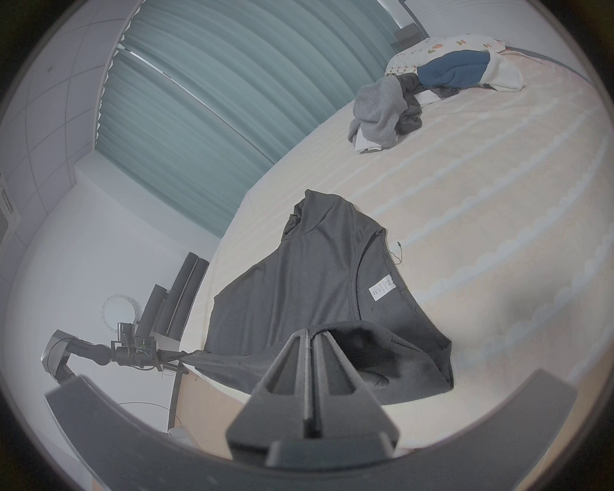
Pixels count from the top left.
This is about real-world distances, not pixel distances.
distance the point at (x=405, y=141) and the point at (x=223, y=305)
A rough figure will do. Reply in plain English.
Going straight from the point at (x=405, y=141) to the point at (x=223, y=305) covers 68 cm.
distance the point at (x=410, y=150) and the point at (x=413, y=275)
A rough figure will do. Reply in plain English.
Going straight from the point at (x=410, y=150) to the point at (x=413, y=275) covers 26 cm.
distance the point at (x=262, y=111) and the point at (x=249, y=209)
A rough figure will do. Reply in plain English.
Going straight from the point at (x=262, y=111) to the point at (x=249, y=209) covers 100 cm.
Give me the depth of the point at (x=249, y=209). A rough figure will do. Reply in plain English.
The point at (x=249, y=209) is at a depth of 101 cm.
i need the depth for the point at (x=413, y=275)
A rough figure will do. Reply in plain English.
The point at (x=413, y=275) has a depth from the camera of 17 cm.
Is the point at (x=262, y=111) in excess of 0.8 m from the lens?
yes
